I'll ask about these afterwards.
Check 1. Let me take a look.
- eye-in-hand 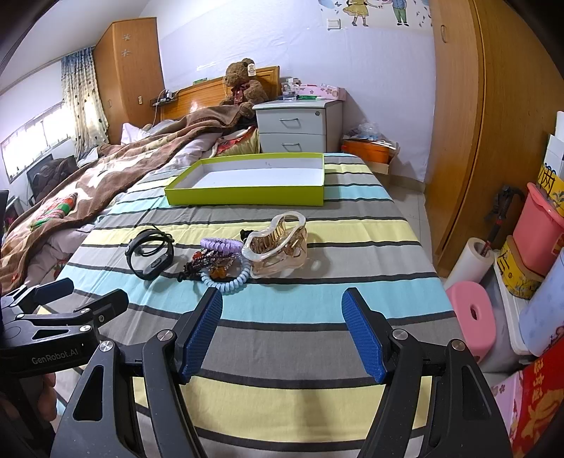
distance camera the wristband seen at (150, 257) ~0.26 m.
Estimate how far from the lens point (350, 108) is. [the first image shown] ~1.21 m.
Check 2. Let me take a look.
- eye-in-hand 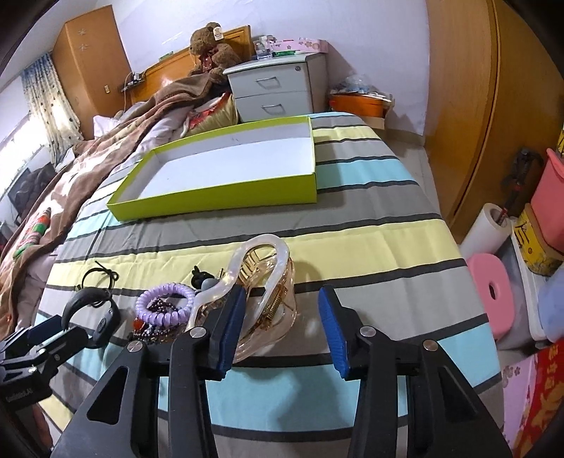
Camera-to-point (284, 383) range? ~0.11 m.
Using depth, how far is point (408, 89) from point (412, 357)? ~1.42 m.
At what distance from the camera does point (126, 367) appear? ~0.05 m.
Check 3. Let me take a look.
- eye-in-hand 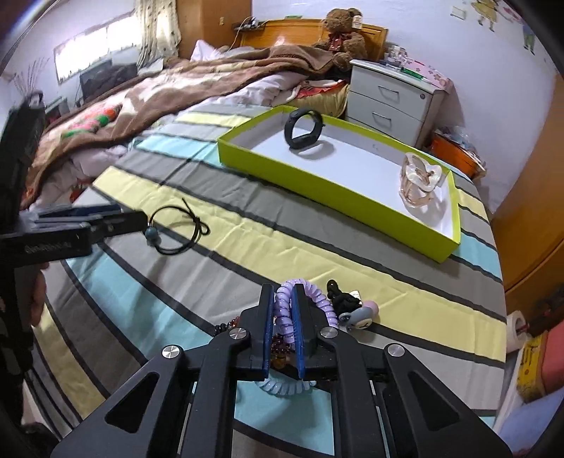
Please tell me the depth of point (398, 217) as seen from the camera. ~0.17 m.
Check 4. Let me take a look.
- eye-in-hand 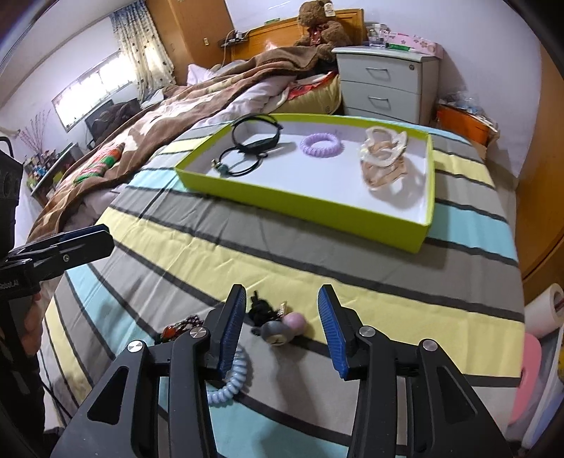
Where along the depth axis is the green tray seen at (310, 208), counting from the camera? ~0.16 m.
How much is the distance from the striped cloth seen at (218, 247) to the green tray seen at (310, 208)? ~0.09 m.
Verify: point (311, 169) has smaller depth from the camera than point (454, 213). No.
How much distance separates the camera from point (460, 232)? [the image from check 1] ~0.59 m.
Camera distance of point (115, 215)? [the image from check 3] ~0.13 m.
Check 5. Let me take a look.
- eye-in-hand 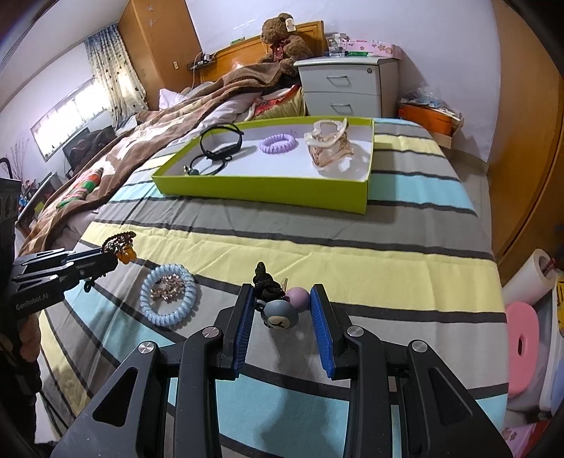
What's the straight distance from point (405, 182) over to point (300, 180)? ~0.11 m.
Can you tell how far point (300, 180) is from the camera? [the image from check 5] ~0.17 m.
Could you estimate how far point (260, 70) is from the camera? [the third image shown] ~0.70 m.
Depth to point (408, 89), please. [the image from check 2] ~0.89 m.
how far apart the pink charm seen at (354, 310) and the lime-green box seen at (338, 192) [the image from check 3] ~0.10 m.
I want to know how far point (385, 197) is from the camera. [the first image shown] ~0.32 m.
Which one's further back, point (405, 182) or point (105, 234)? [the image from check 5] Point (105, 234).
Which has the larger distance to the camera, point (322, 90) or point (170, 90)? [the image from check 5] Point (170, 90).
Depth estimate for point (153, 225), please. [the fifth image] ~0.23 m.
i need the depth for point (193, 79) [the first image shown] ~1.55 m.
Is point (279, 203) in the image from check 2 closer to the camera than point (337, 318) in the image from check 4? No.
